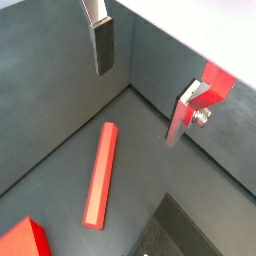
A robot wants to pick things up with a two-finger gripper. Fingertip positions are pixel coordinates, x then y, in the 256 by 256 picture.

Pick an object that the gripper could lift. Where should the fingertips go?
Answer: [[90, 169], [116, 175]]

